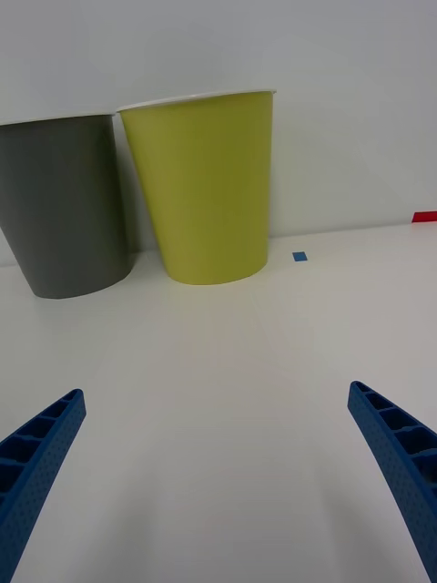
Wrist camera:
How far away does point 158,345 sit from the point where this was shot? I need it in cm. Answer in JSON.

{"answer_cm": 37.1}

Depth of the light green bin at 204,188 from the viewer? I need it in cm. Answer in JSON.

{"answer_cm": 42.5}

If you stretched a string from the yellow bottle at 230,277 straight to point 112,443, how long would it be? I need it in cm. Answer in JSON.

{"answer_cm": null}

camera to point 117,30 longer than camera to point 82,117? Answer in JSON.

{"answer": true}

